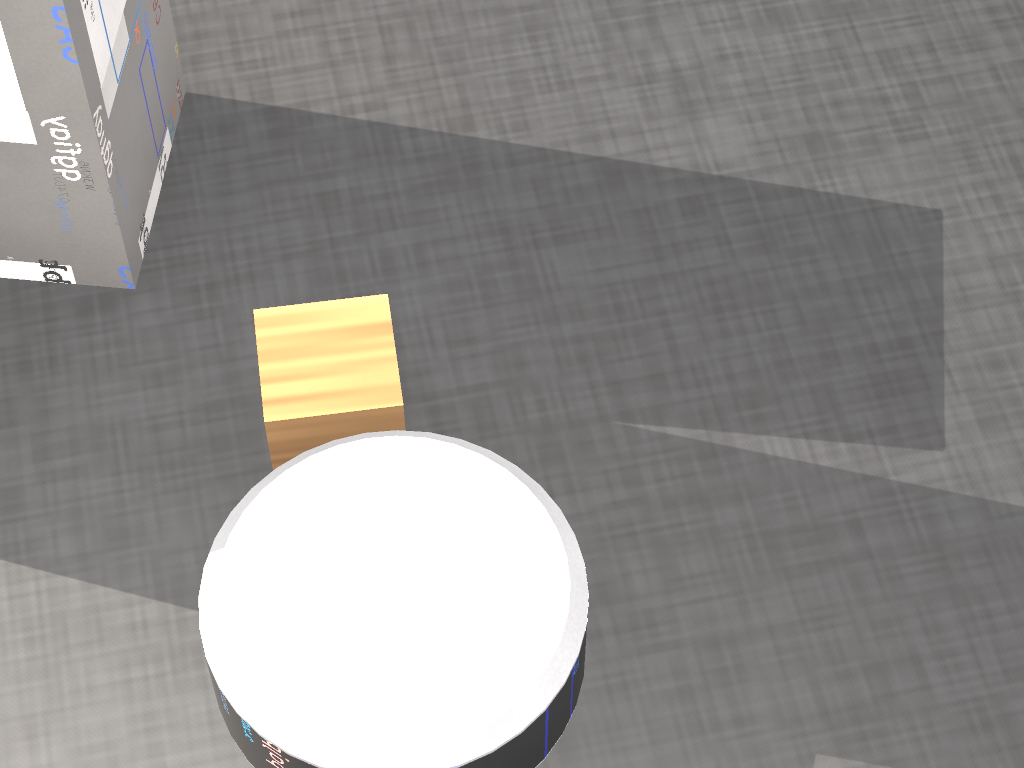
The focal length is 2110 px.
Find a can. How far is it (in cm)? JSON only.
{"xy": [395, 610], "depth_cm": 45.4}
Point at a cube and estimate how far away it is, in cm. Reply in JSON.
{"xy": [327, 373], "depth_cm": 49.1}
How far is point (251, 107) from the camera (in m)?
0.58
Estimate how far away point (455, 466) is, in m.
0.47
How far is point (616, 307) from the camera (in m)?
0.54
